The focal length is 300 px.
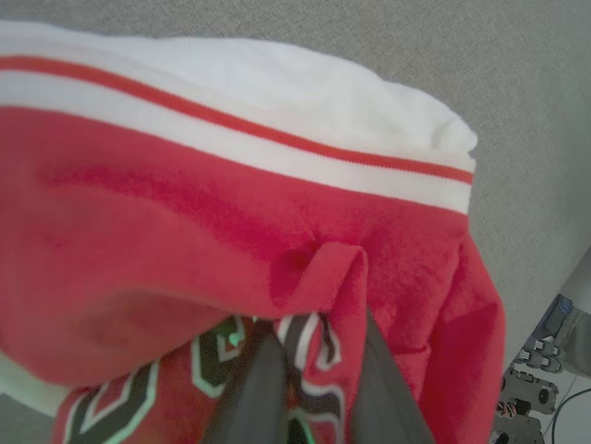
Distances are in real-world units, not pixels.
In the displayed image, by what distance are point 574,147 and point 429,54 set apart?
154mm

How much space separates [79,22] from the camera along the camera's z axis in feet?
0.41

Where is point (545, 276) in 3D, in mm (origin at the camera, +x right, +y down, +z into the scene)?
(179, 39, 200)

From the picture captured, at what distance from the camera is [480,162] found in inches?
7.09

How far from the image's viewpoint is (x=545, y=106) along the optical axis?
0.20 meters

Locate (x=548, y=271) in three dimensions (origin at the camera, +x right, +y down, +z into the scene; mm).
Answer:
(182, 36, 201)

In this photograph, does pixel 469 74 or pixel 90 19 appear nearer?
pixel 90 19

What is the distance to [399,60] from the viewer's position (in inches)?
6.49

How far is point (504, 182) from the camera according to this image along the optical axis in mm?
187

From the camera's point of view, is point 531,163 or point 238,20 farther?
point 531,163

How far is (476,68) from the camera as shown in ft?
0.60

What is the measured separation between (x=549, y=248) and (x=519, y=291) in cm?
4.6

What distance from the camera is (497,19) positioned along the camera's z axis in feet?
0.64

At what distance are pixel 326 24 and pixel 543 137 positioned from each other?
0.18 meters

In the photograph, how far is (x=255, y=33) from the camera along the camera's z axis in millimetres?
143
